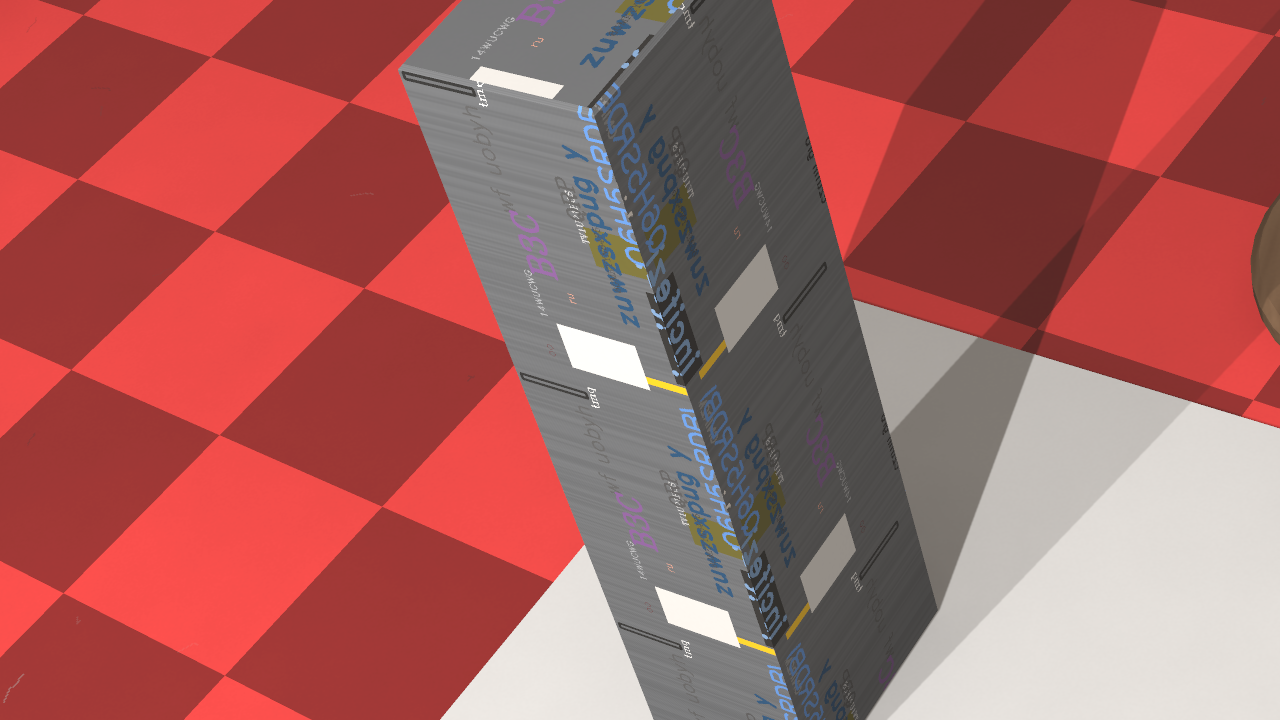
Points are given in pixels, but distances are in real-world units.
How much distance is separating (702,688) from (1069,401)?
0.114 metres

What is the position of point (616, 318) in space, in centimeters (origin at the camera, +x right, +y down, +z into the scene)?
(-0.4, -0.7, 47.7)

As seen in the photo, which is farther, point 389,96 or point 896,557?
point 389,96

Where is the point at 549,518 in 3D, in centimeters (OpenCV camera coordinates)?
(-2.0, 3.5, 62.9)

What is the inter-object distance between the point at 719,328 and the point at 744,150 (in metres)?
0.031

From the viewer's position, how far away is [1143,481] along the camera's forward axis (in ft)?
1.945

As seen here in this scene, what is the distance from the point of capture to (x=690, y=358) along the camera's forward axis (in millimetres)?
480

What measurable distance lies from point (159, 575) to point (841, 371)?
19.7cm

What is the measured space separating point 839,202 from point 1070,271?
64 millimetres

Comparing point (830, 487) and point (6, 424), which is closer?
point (830, 487)

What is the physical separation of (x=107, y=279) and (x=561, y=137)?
307mm

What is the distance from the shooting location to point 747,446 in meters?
0.502

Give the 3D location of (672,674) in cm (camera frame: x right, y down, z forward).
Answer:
(0.6, 6.2, 55.8)

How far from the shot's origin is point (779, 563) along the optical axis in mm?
522

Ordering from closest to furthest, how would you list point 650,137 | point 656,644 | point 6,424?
1. point 650,137
2. point 656,644
3. point 6,424

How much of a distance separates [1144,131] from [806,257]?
0.194 m

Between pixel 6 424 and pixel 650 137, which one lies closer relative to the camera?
pixel 650 137

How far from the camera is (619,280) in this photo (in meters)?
0.469

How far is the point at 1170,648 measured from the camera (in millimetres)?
560

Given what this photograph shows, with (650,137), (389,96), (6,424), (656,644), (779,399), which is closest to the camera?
(650,137)

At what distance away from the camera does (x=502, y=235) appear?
0.479 m

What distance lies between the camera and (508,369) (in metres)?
0.667

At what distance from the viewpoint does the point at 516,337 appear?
19.69 inches
